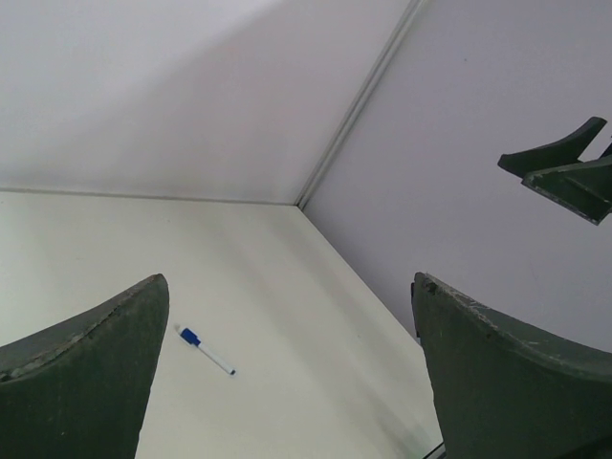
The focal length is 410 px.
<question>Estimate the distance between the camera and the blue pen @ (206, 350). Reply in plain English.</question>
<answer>640 millimeters from the camera.</answer>
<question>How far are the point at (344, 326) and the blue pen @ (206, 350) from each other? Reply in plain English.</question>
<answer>It's about 333 millimeters.</answer>
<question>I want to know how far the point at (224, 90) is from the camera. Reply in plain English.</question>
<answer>Its depth is about 852 millimeters.</answer>
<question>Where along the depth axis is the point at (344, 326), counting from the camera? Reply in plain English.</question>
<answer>It's roughly 871 millimeters from the lens.</answer>
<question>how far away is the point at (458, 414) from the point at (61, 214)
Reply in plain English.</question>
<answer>Approximately 777 millimeters.</answer>
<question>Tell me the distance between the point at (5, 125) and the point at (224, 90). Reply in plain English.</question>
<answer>Roughly 396 millimeters in a straight line.</answer>
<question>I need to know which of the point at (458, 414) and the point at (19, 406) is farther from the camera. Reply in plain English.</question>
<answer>Farther: the point at (458, 414)</answer>
